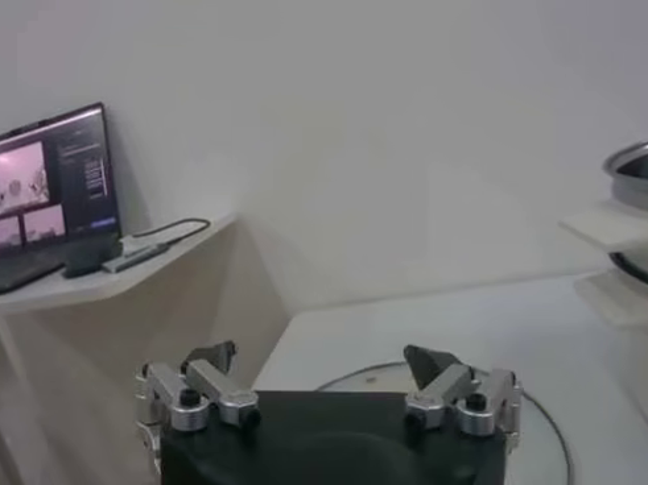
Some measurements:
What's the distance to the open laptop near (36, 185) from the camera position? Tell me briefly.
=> The open laptop near (36, 185) lies at roughly 0.812 m from the camera.
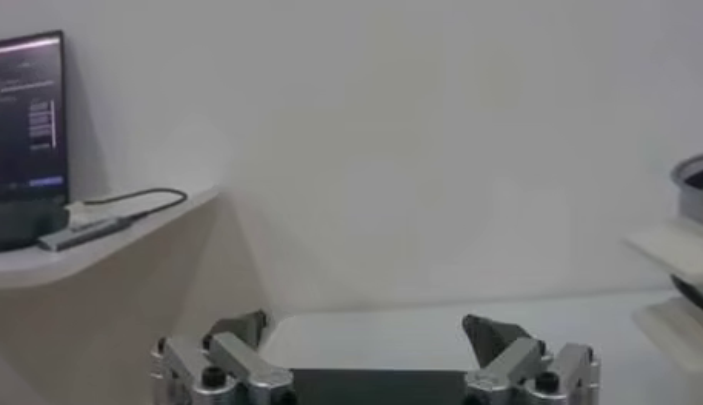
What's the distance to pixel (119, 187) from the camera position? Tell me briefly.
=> Pixel (119, 187) lies at roughly 0.766 m from the camera.
